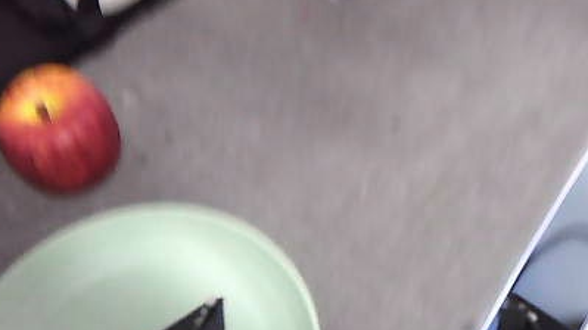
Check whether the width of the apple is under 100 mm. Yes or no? Yes.
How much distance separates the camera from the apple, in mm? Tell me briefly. About 406 mm from the camera.
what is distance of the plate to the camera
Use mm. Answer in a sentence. The depth is 415 mm.
